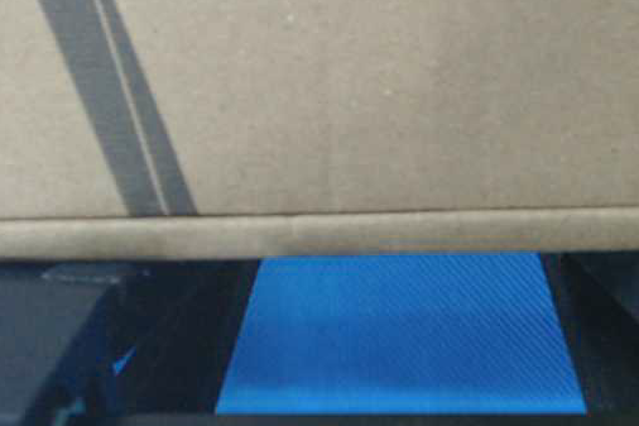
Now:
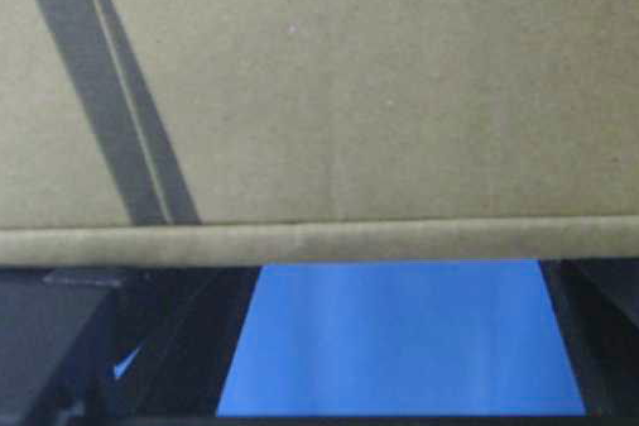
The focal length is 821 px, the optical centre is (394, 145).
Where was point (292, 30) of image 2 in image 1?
moved
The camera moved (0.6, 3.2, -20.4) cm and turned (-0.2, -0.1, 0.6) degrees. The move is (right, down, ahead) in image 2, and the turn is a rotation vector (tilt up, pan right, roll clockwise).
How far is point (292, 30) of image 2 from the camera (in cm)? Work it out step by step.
Match in image 1: it moved, so can't triangulate
Estimated depth ~ 8.2 cm
